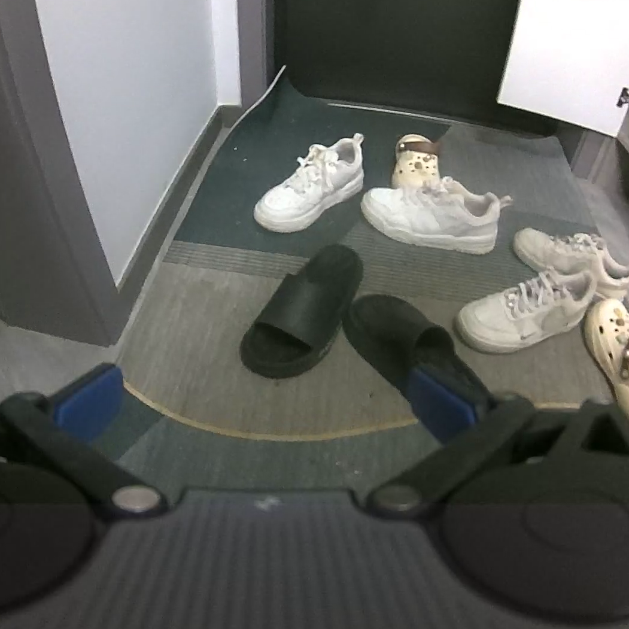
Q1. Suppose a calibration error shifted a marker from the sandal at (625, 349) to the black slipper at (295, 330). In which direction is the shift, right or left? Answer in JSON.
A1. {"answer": "left"}

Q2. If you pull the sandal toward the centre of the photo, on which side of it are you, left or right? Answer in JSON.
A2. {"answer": "left"}

